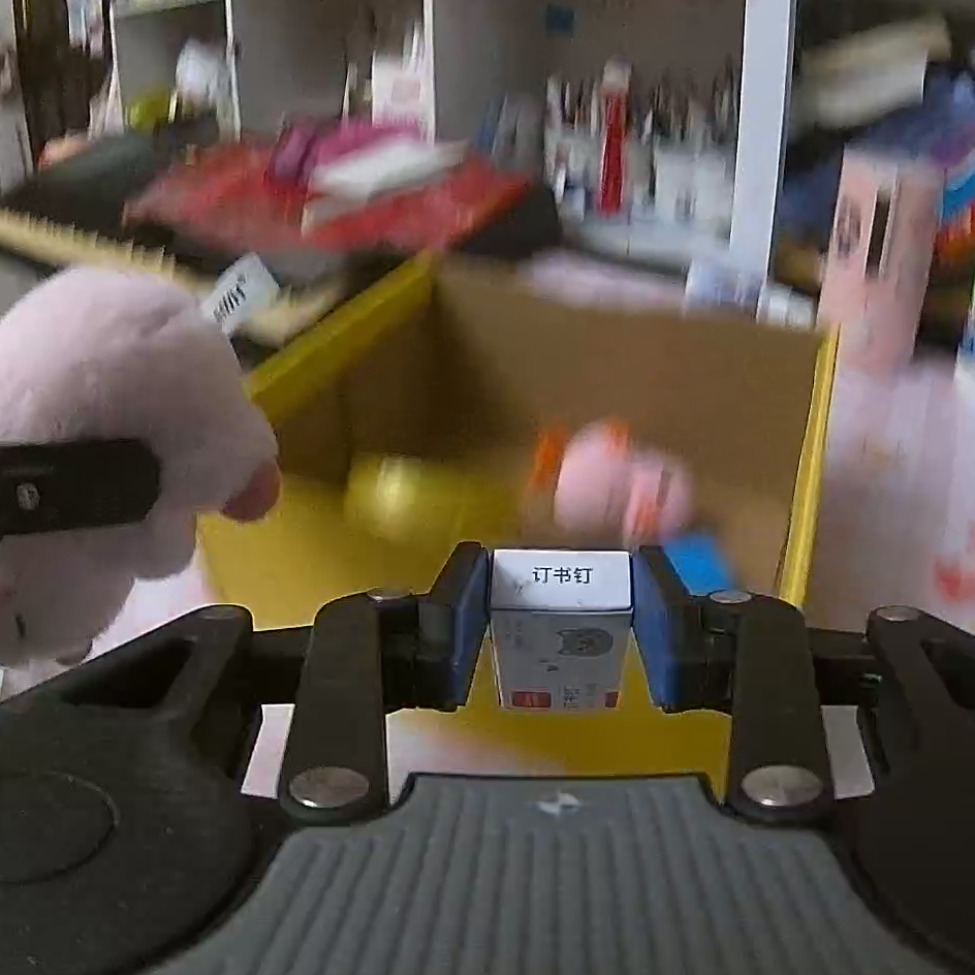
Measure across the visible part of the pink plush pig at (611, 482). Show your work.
True size ≈ 7.1 cm
Edge pixels: (559, 469), (693, 503)
Size in the image = √((693 - 559)² + (503 - 469)²) = 138 px
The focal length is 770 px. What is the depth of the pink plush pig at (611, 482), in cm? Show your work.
Depth = focal length · true size / size in the image = 770 · 7.1 / 138 = 39.6 cm
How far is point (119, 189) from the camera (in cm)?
90.2
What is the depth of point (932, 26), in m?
0.565
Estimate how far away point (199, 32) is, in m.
1.211
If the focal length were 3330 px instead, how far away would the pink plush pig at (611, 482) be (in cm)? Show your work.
Depth = focal length · true size / size in the image = 3330 · 7.1 / 138 = 171.3 cm
